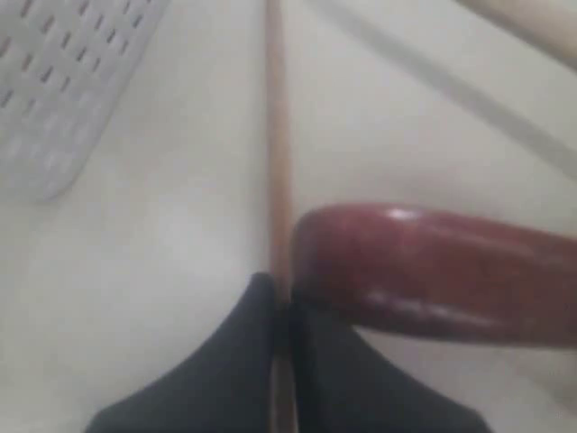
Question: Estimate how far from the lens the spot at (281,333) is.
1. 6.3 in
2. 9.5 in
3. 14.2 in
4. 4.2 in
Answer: 4

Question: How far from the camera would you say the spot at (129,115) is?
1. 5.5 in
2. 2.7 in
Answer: 1

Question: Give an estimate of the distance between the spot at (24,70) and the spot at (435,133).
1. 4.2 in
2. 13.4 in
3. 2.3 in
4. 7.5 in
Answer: 1

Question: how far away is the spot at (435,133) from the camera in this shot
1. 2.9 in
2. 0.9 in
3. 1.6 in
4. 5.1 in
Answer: 4

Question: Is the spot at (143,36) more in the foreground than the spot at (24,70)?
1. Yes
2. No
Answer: 2

